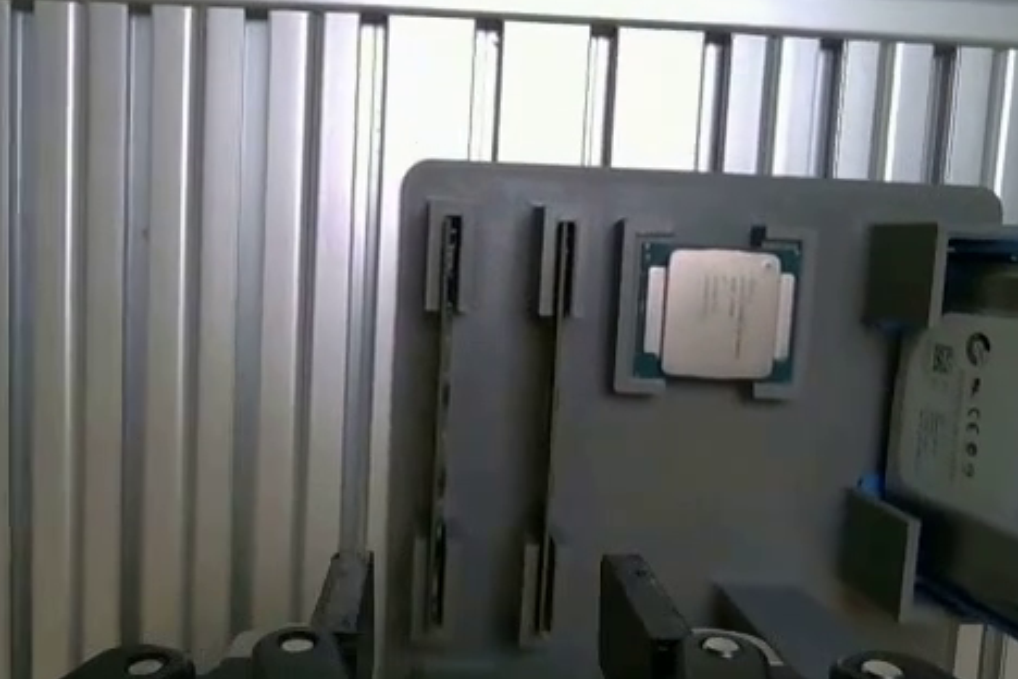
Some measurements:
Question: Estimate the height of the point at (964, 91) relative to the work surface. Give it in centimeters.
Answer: 0.0

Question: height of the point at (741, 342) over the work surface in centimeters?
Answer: 2.2

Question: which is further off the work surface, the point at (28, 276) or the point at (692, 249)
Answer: point at (692, 249)

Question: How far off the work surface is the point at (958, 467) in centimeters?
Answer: 5.0

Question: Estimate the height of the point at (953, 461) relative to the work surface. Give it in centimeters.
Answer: 4.8

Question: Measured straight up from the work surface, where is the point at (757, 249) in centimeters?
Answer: 1.7

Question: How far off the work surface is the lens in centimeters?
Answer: 30.0

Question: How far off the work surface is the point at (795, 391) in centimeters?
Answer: 1.9

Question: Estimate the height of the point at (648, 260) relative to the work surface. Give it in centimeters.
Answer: 2.0

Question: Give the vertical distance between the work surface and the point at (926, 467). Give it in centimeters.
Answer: 3.5

